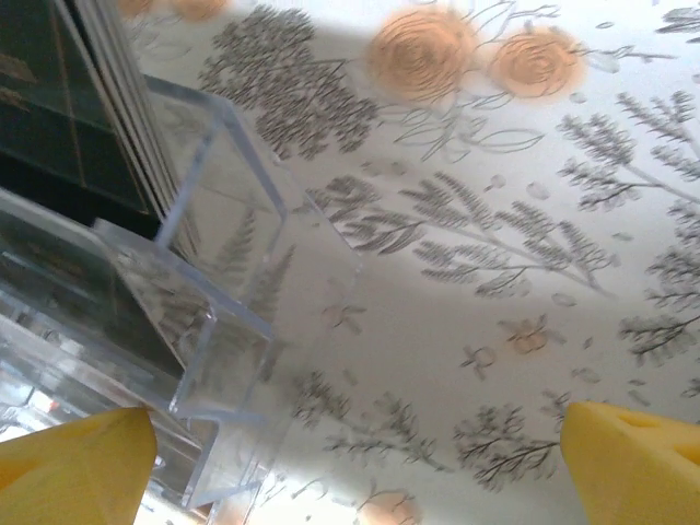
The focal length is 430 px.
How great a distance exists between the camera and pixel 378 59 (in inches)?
6.52

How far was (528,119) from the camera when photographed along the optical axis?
0.148 m

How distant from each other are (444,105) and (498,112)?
0.019m

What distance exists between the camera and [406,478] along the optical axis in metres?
0.131

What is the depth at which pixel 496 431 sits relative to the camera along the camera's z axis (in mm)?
129

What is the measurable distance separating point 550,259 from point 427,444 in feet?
0.231

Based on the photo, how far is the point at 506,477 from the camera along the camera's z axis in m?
0.126

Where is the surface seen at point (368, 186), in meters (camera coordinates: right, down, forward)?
(0.005, -0.027, 0.155)

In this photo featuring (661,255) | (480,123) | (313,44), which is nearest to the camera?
(661,255)

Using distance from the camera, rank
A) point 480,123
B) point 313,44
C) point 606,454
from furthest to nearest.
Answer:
point 313,44, point 480,123, point 606,454

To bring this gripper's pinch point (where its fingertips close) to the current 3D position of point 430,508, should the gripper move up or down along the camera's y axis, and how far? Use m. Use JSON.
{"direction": "down", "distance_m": 0.039}

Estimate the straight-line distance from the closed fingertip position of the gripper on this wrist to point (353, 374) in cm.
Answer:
4.8

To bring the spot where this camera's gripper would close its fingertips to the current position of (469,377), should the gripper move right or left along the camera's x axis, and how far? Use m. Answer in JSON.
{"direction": "right", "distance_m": 0.035}

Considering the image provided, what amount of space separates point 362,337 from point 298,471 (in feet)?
0.158

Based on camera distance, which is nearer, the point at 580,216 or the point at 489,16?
the point at 580,216

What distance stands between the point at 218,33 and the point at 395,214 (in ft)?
0.381

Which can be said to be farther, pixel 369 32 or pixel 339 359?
pixel 369 32

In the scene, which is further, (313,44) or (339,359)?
(313,44)

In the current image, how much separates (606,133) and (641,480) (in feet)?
0.372

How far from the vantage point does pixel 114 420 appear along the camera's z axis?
8.2 cm

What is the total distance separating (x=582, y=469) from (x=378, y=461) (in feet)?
0.211

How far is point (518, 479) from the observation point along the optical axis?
0.125 metres

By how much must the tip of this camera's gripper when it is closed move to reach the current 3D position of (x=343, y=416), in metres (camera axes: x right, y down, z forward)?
(-0.004, 0.015, 0.046)

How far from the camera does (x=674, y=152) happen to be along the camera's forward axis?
136 millimetres

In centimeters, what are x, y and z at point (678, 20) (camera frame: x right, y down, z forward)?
(11.2, -8.3, 14.5)

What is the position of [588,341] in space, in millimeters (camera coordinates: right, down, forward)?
(72, 24, 130)

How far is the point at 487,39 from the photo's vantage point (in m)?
0.158
